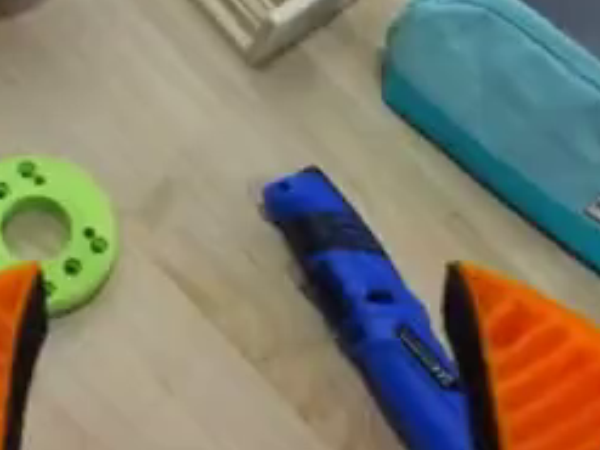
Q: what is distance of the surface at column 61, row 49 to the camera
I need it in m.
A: about 0.534 meters
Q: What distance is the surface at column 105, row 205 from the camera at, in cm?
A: about 48.8 centimeters
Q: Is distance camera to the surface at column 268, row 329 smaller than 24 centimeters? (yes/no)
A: no
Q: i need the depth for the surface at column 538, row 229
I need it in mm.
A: about 615 millimeters
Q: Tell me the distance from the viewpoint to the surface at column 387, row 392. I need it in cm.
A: about 50.5 centimeters
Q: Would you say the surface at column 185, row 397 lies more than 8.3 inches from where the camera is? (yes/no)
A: yes
